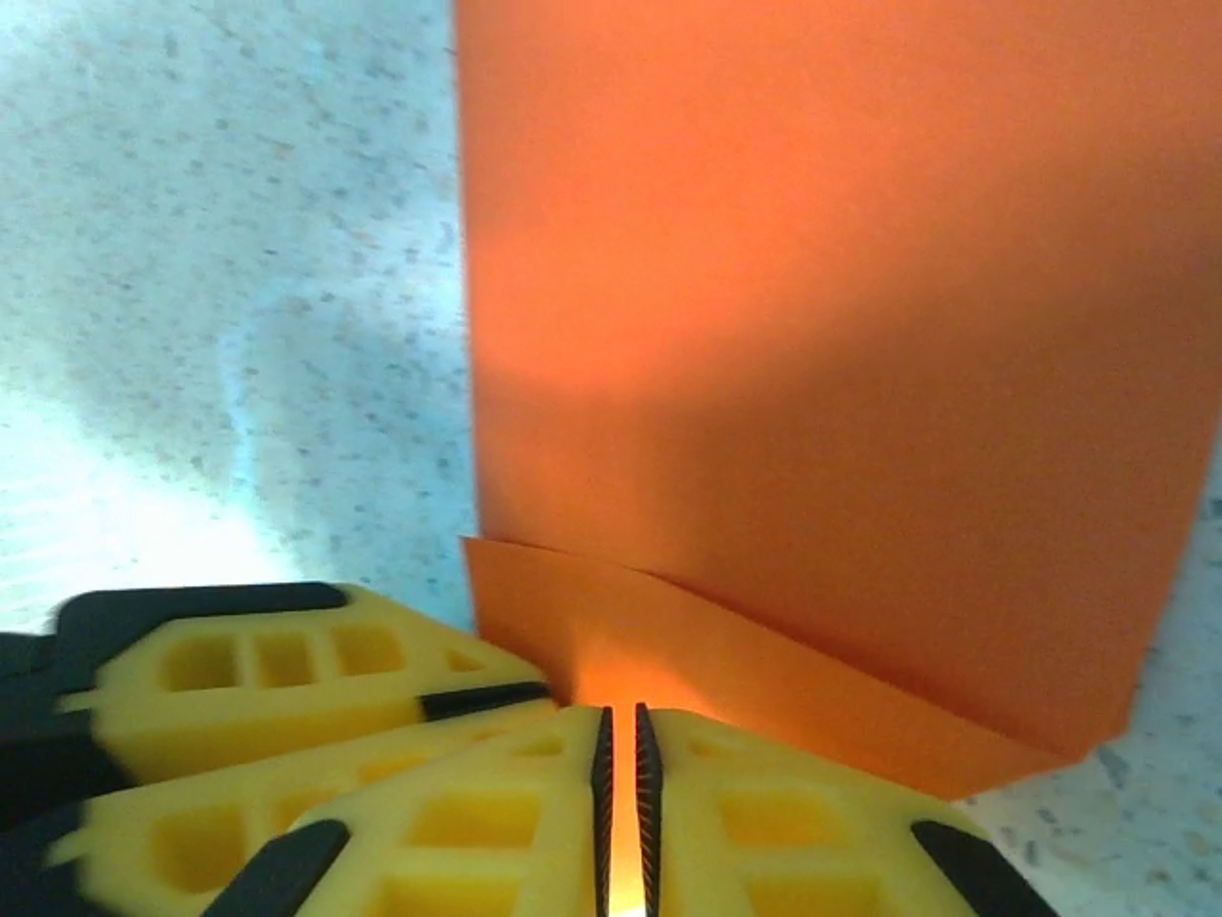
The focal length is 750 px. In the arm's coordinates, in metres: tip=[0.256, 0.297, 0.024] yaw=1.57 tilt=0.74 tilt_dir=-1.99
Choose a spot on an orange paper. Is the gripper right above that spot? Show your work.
Orange paper: pixel (846, 304)
Spot straight below the gripper: (692, 699)
Offset right in the picture ≈ 0.020 m
Offset up in the picture ≈ 0.053 m
Picture right, in the arm's axes = (cos(yaw), sin(yaw)) = (cos(1.57), sin(1.57)) = (0.001, 1.000)
Picture up, in the arm's axes = (-sin(yaw), cos(yaw)) = (-1.000, 0.001)
Move = offset right × picture right + offset up × picture up = 0.020 × (0.001, 1.000) + 0.053 × (-1.000, 0.001) = (-0.053, 0.020) m
Target = tip + move = (0.256, 0.297) + (-0.053, 0.020) = (0.203, 0.317) m
Distance to move = √((-0.053)² + 0.020²) = 0.057 m
Lined up (within 0.02 m)? 0.057 ≥ 0.02, so no
